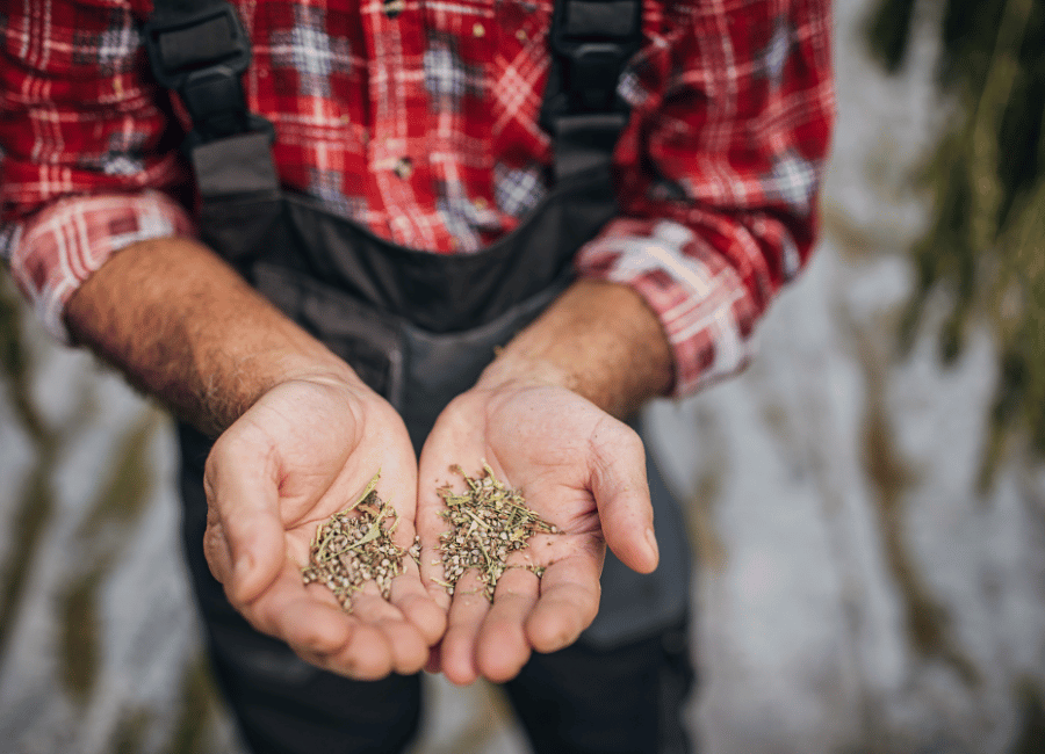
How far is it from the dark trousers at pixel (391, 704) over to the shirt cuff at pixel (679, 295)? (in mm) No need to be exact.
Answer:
385
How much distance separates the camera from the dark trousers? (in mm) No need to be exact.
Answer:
626
